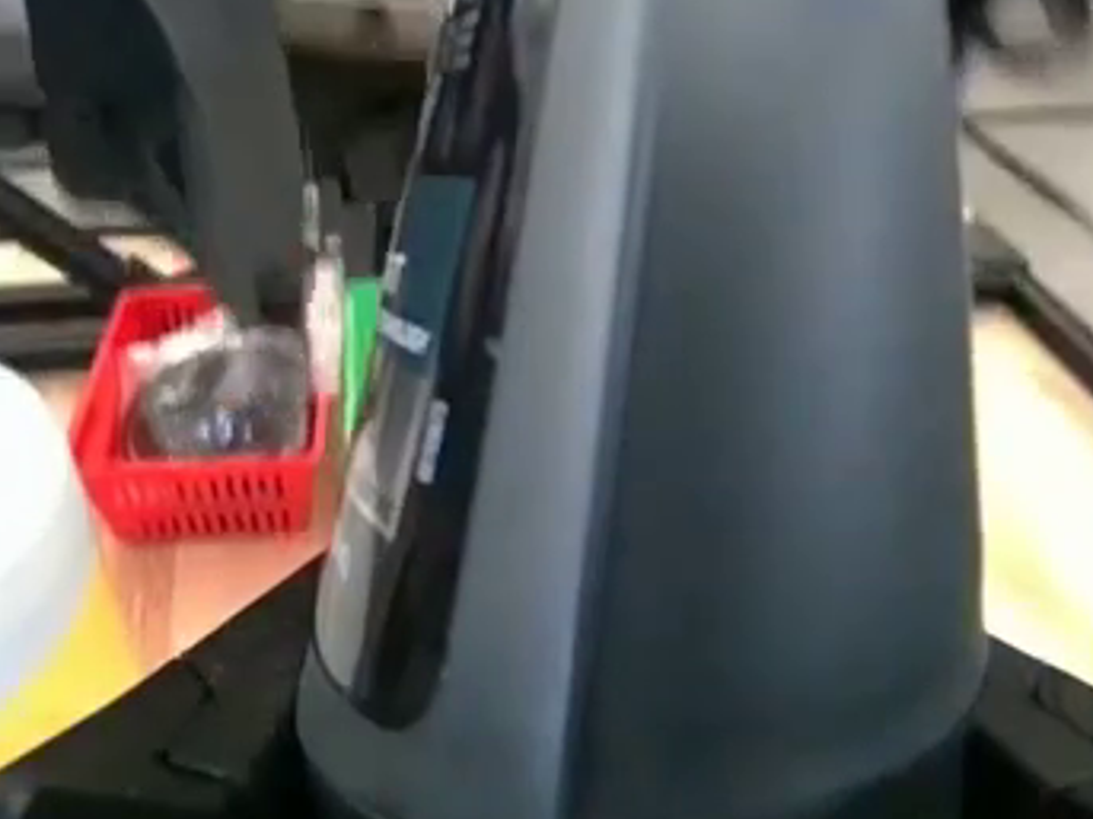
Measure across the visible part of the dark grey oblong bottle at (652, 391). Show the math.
Actual size ≈ 3.7 cm
Edges: (371, 391), (967, 391)
Size in pixels = 967 − 371 = 596 px
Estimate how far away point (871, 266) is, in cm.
5.8
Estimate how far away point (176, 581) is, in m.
0.466
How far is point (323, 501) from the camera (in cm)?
48.7
